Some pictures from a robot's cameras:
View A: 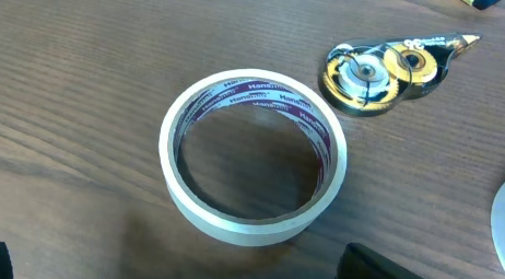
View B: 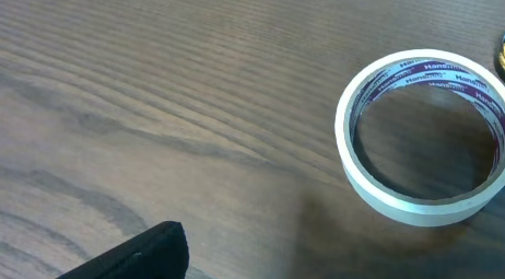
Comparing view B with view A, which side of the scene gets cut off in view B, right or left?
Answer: Right.
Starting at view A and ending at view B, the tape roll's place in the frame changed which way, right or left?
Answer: Right.
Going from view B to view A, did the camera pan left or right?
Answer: Right.
